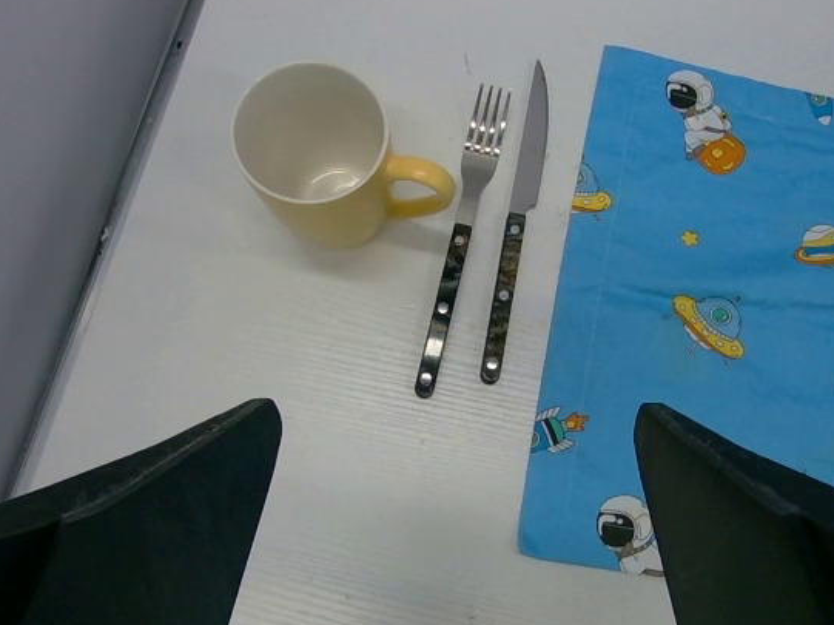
Operator: If the yellow mug were pushed farther away from the gripper in the camera view, which side of the gripper would it end up on, right or left?
Robot: Left
Operator: To close the horizontal gap between the yellow mug and the gripper by moving only the gripper, should it be shifted left or right?
Robot: Left
